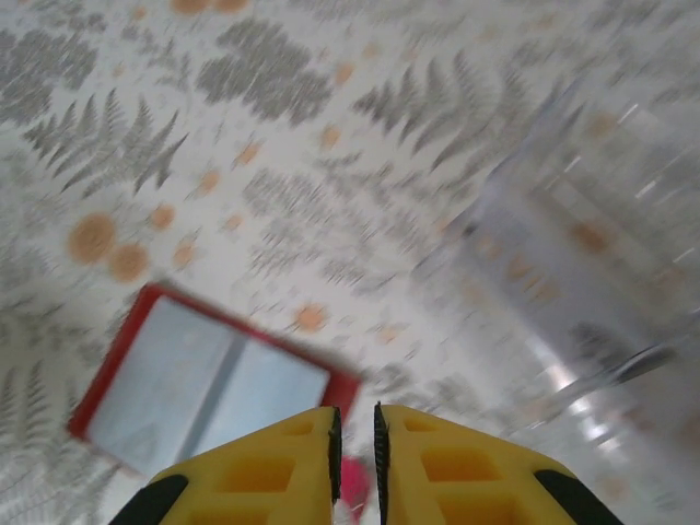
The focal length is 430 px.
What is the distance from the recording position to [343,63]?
1.082 feet

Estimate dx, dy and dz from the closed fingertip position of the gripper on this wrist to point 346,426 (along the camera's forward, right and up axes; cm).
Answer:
(14.8, -0.5, -5.7)

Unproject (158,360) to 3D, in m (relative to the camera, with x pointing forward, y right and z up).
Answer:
(0.262, -0.121, -0.061)

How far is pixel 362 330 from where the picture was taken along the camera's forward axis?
0.258 meters

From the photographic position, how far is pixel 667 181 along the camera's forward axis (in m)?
0.257

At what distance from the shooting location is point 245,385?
24.8cm

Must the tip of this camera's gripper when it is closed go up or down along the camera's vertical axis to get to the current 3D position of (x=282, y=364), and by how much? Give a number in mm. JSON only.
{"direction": "down", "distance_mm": 23}

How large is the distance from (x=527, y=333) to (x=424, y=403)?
0.069 m

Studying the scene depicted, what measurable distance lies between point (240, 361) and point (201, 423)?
4.1 centimetres

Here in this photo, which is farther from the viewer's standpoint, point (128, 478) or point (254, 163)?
point (254, 163)

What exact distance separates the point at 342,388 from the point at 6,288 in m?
0.267

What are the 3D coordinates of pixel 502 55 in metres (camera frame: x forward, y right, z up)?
(0.308, 0.108, 0.150)

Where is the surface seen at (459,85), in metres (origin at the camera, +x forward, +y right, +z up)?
(0.305, 0.076, 0.126)

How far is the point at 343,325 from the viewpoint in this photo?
10.27 inches

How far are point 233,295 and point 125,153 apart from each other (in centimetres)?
16.1

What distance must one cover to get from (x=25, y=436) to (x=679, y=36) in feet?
1.668

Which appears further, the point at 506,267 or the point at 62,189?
the point at 62,189

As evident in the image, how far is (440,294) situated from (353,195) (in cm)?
8.9

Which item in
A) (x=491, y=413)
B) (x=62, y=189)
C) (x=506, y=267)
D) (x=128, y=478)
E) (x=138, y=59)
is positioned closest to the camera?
(x=506, y=267)

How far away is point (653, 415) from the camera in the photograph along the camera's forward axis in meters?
0.213

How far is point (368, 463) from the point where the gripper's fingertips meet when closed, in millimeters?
158

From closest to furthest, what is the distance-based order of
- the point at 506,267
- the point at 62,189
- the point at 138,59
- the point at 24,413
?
the point at 506,267, the point at 24,413, the point at 62,189, the point at 138,59

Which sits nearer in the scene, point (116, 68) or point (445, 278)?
point (445, 278)

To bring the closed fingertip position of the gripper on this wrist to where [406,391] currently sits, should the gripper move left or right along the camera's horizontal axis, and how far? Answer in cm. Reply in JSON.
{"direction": "right", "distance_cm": 2.9}

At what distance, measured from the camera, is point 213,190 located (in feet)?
1.019

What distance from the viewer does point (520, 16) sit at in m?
0.317

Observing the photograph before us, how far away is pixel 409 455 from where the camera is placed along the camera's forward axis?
6.8cm
